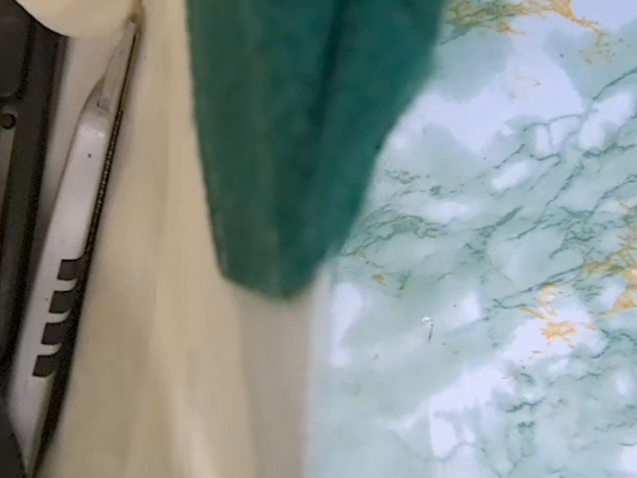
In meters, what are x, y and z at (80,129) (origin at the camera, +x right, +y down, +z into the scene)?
(-0.056, -0.024, 0.148)

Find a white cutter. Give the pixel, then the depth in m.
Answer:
[69,282], 0.145 m

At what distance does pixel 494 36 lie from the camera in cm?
27.8

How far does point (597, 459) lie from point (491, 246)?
0.088m

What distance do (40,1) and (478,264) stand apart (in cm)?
19.1

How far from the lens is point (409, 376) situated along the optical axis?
0.258 metres

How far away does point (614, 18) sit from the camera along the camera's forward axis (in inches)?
11.35

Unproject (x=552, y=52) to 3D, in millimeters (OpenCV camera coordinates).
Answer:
(95, -72, 282)

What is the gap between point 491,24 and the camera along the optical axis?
27.8 centimetres

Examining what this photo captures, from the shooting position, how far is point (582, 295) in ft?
0.900

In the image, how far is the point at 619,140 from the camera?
0.284m

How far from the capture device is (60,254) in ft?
0.474

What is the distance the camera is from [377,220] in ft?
0.861
